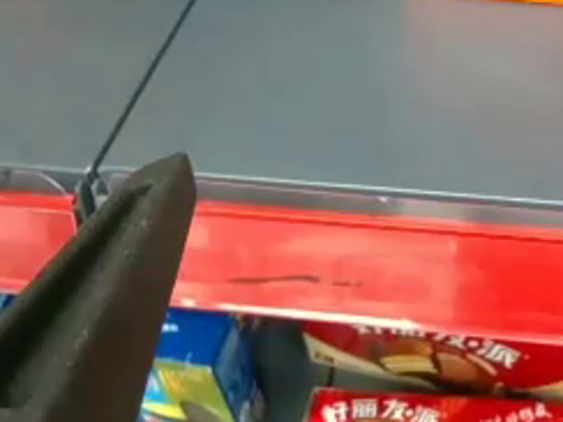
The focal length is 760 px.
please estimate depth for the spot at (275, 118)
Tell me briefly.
The depth of the spot at (275, 118) is 28.1 cm.
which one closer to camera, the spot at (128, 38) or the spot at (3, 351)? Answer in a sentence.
For the spot at (128, 38) versus the spot at (3, 351), closer to the camera is the spot at (3, 351).
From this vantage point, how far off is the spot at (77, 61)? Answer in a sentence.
The camera is separated from the spot at (77, 61) by 32.6 cm.
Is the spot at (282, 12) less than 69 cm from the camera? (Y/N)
Y
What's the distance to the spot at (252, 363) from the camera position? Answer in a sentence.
The spot at (252, 363) lies at roughly 58.9 cm from the camera.
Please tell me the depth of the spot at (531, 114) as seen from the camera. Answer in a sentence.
In this image, the depth of the spot at (531, 114) is roughly 25.8 cm.
